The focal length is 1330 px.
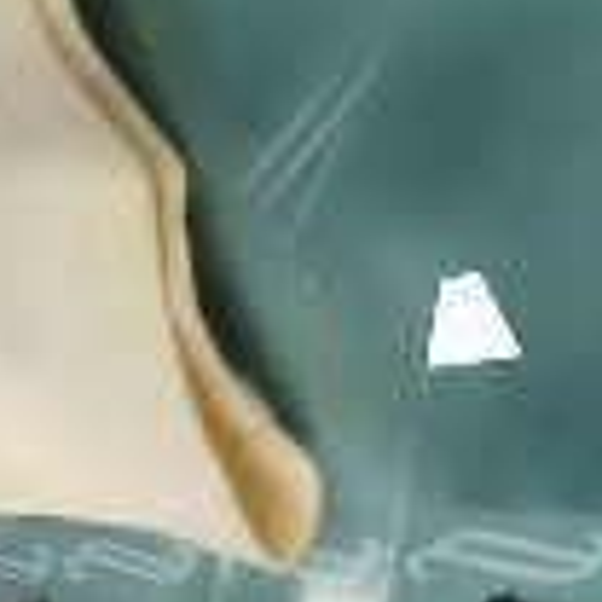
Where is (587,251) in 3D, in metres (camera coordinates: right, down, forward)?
(0.034, -0.006, 0.159)

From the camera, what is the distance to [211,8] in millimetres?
158

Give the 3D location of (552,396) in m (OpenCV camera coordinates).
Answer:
(0.033, 0.013, 0.177)

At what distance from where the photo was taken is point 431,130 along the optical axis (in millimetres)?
157

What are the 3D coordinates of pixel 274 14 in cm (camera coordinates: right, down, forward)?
(-0.3, -3.3, 15.5)

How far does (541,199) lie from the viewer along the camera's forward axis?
0.157 metres

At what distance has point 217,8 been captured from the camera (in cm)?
15.8

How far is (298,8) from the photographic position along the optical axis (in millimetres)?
154

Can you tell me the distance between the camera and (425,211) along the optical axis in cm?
16.6

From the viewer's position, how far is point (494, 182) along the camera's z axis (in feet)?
0.520

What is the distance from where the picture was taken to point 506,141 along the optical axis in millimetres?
154

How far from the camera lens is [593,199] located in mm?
154

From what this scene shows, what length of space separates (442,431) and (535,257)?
3.8 cm
